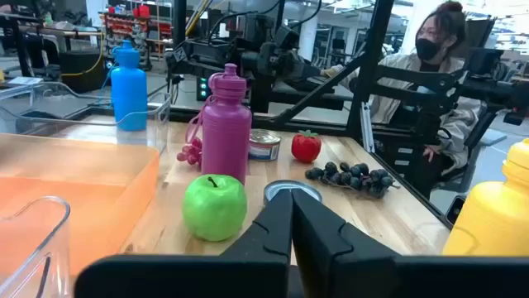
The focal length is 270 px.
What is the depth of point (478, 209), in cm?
23.2
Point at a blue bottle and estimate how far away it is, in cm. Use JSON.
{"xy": [127, 77], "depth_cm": 49.4}
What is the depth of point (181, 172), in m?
0.478
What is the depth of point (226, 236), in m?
0.320
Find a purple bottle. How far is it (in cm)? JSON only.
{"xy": [226, 116], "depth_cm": 38.3}
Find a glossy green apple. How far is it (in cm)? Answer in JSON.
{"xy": [213, 206], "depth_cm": 29.8}
